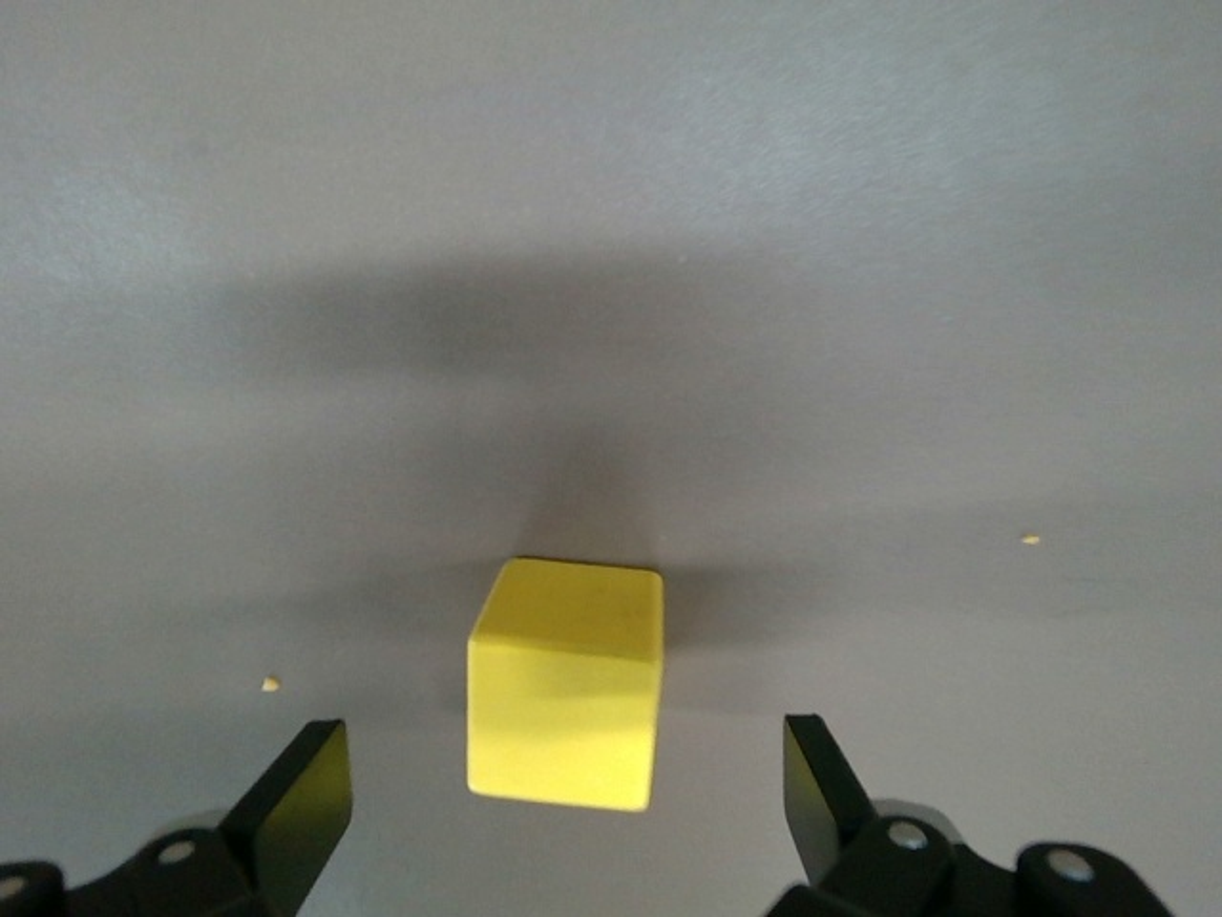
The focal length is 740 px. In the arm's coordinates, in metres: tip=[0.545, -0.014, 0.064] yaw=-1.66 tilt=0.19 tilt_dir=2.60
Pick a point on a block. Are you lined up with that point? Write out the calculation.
Block: pixel (568, 669)
Going straight down, the gripper lands at: (581, 662)
Gap right in the picture ≈ -0.004 m
Gap up in the picture ≈ -0.002 m
Picture right, in the arm's axes = (cos(yaw), sin(yaw)) = (cos(-1.66), sin(-1.66)) = (-0.089, -0.996)
Picture up, in the arm's axes = (-sin(yaw), cos(yaw)) = (0.996, -0.089)
Move = gap right * picture right + gap up * picture up = -0.004 * (-0.089, -0.996) + (-0.002) * (0.996, -0.089) = (-0.002, 0.004) m
New position = tip + move = (0.545, -0.014) + (-0.002, 0.004) = (0.543, -0.010) m
Length of the move = sqrt((-0.002)^2 + 0.004^2) = 0.004 m
Lined up (within 0.02 m)? 0.004 < 0.02, so yes
